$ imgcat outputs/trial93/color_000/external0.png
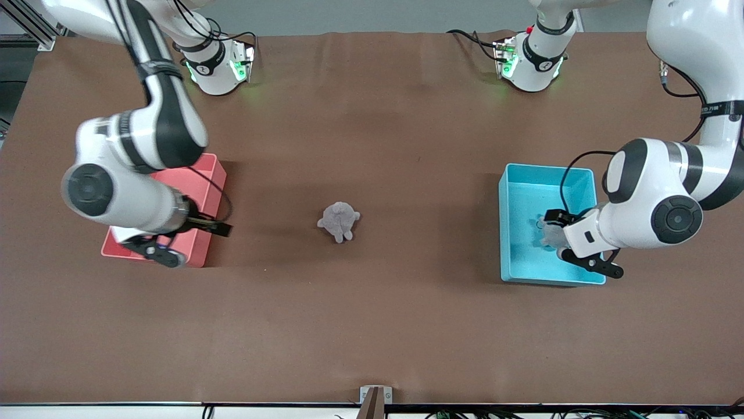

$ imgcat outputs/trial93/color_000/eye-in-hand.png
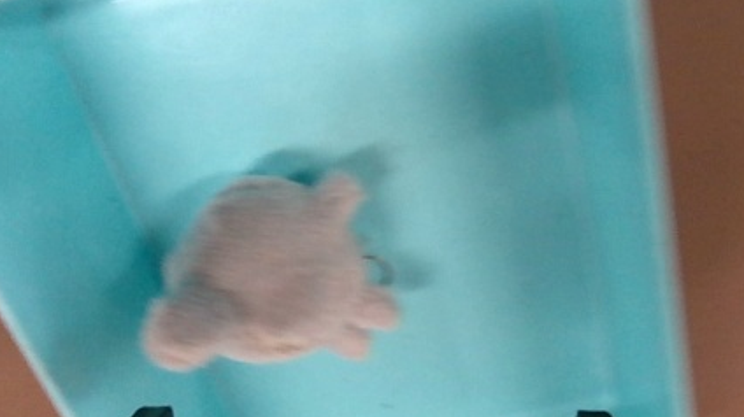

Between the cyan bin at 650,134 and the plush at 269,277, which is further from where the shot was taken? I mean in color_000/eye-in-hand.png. The plush
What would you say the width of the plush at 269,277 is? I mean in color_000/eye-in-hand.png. 8.9 cm
